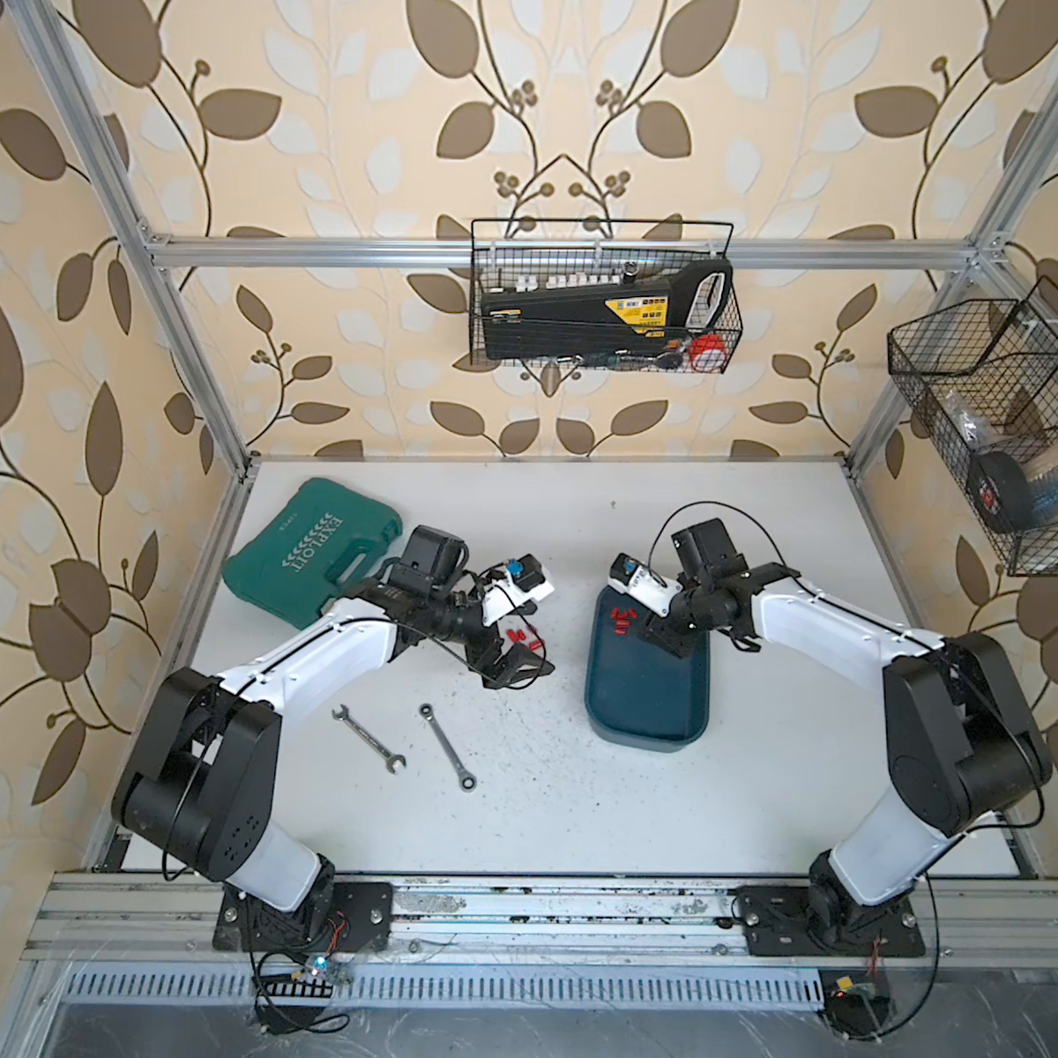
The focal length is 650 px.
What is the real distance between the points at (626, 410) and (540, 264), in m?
0.339
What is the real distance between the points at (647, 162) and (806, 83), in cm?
19.9
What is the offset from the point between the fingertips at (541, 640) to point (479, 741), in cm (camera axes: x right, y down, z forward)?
-8.3, 14.9, 6.3
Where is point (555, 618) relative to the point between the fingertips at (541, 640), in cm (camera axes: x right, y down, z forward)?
3.2, 0.0, 19.1
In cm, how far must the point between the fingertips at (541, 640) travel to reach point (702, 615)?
20.0
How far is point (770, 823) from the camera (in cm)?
83.1
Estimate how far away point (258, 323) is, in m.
1.047
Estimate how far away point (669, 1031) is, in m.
0.696
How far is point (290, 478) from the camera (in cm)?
120.5
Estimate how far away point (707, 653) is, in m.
0.908
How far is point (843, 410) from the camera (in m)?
1.174
